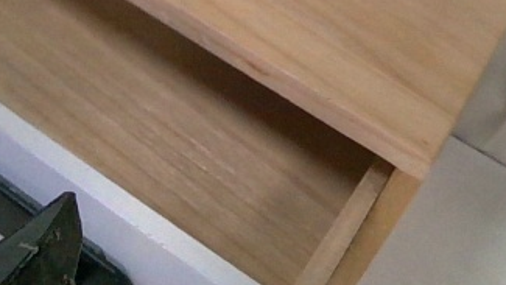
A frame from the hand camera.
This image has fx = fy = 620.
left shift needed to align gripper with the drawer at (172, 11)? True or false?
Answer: True.
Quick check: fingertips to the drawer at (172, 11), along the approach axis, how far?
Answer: 16.5 cm.
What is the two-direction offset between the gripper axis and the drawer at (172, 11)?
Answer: 5.2 cm to the left, then 4.1 cm down.
